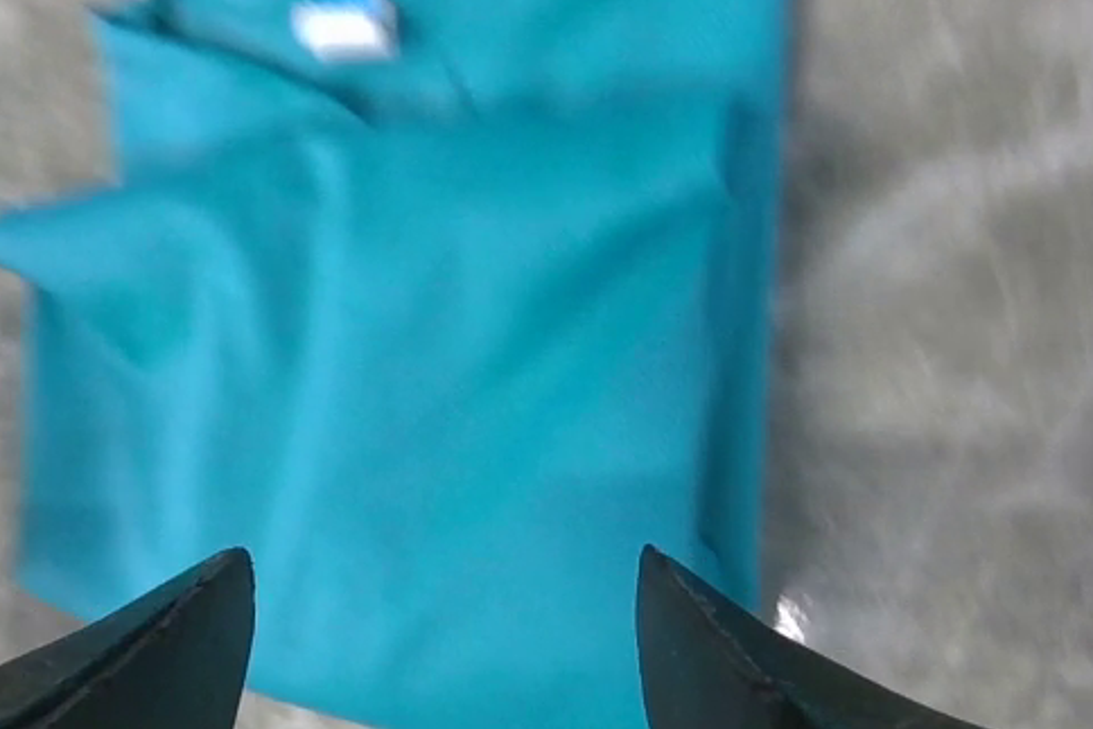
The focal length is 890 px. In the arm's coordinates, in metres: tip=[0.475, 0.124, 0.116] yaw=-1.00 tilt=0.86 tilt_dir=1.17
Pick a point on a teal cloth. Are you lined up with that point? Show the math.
Teal cloth: pixel (405, 326)
Spot straight below the gripper: (605, 498)
Offset right in the picture ≈ -0.049 m
Offset up in the picture ≈ 0.037 m
Picture right, in the arm's axes = (cos(yaw), sin(yaw)) = (cos(-1.00), sin(-1.00)) = (0.540, -0.841)
Picture up, in the arm's axes = (-sin(yaw), cos(yaw)) = (0.841, 0.540)
Move = offset right × picture right + offset up × picture up = -0.049 × (0.540, -0.841) + 0.037 × (0.841, 0.540) = (0.005, 0.061) m
Target = tip + move = (0.475, 0.124) + (0.005, 0.061) = (0.480, 0.185) m
Distance to move = √(0.005² + 0.061²) = 0.061 m
Lined up (within 0.02 m)? 0.061 ≥ 0.02, so no
